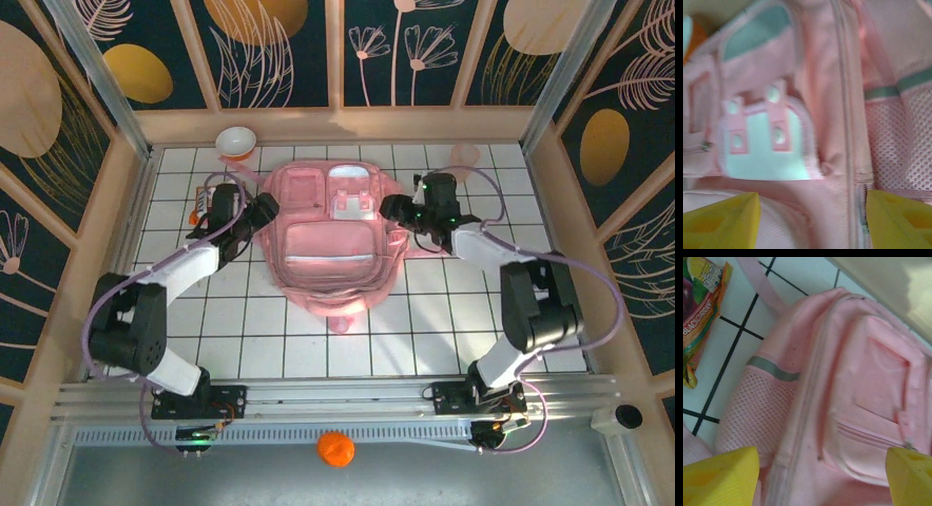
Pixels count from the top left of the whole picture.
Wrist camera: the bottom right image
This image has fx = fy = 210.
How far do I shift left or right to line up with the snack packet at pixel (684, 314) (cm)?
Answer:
The left/right displacement of the snack packet at pixel (684, 314) relative to the tool tip is 11.0 centimetres to the left.
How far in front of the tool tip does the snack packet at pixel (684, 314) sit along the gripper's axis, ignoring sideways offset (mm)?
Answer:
The approach depth from the fingertips to the snack packet at pixel (684, 314) is about 103 millimetres.
